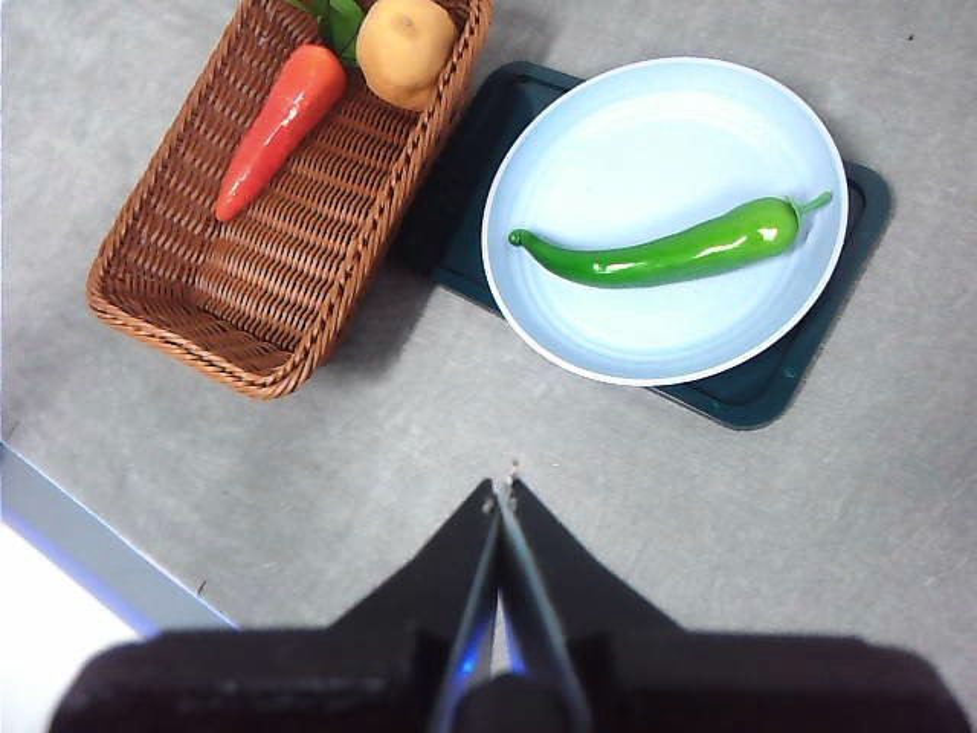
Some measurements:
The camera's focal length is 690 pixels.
Side to side, the width of the plate is about 196 mm.
Looking through the camera, the green pepper is about 356 mm away.
The dark tray appears at a camera distance of 453 mm.
